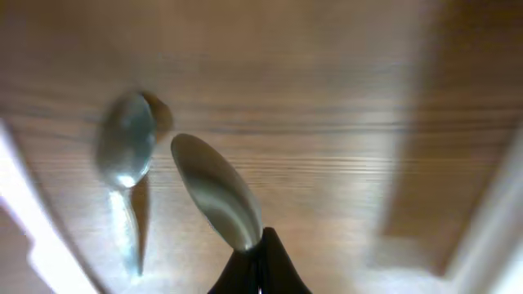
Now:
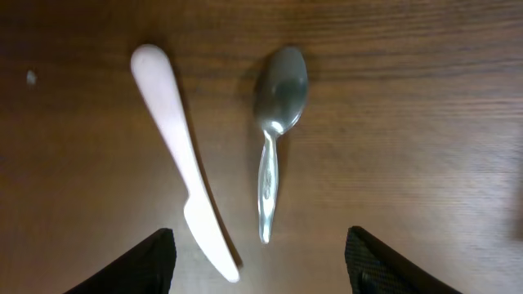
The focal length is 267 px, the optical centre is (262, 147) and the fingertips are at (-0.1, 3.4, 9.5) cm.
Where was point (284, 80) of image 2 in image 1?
[130, 130]
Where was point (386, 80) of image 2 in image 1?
[243, 134]
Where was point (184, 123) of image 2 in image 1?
[21, 168]
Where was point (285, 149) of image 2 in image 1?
[145, 195]
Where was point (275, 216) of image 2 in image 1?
[142, 258]
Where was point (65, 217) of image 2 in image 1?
out of view
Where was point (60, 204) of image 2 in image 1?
out of view
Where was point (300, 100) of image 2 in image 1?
[148, 150]
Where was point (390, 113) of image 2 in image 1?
[249, 164]
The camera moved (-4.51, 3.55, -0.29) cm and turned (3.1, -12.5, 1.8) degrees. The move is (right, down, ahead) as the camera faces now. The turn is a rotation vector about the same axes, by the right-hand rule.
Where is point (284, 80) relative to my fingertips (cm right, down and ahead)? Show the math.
Match in image 1: (130, 130)
Lens distortion: small
With the camera's turn undone = (130, 130) rotated by (-3.1, 12.5, -1.8) degrees = (196, 148)
Parallax in x = 196 − 284 = -88 px
Pixels from centre = 196 − 262 = -66 px
Depth = (focal length × move right − pixels from centre × move ahead) ÷ parallax = (267 × (-4.51) − (-66) × (-0.29)) ÷ (-88) = (-1204.17 − 19.14) ÷ (-88) = -1223.31 ÷ (-88) = 13.9 cm
Right of the camera = (x − centre x) × depth ÷ focal length = (284 − 262) × 13.9 ÷ 267 = 1.1 cm
Down from the camera = (y − centre y) × depth ÷ focal length = (80 − 147) × 13.9 ÷ 267 = -3.5 cm
From the fingertips = (right, down, depth) − fingertips = (1.1, -3.5, 13.9) − (-0.1, 3.4, 9.5) = (1.2, -6.9, 4.4) cm
Is that point where the fingertips would close? no
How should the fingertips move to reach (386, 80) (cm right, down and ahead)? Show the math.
Match in image 1: (243, 134)
Lens distortion: small
With the camera's turn undone = (243, 134) rotated by (-3.1, 12.5, -1.8) degrees = (301, 148)
Parallax in x = 301 − 386 = -85 px
Pixels from centre = 301 − 262 = 39 px
Depth = (focal length × move right − pixels from centre × move ahead) ÷ parallax = (267 × (-4.51) − 39 × (-0.29)) ÷ (-85) = (-1204.17 − (-11.31)) ÷ (-85) = -1192.86 ÷ (-85) = 14.0 cm
Right of the camera = (x − centre x) × depth ÷ focal length = (386 − 262) × 14.0 ÷ 267 = 6.5 cm
Down from the camera = (y − centre y) × depth ÷ focal length = (80 − 147) × 14.0 ÷ 267 = -3.5 cm
From the fingertips = (right, down, depth) − fingertips = (6.5, -3.5, 14.0) − (-0.1, 3.4, 9.5) = (6.6, -6.9, 4.5) cm
Is that point where the fingertips would close? no
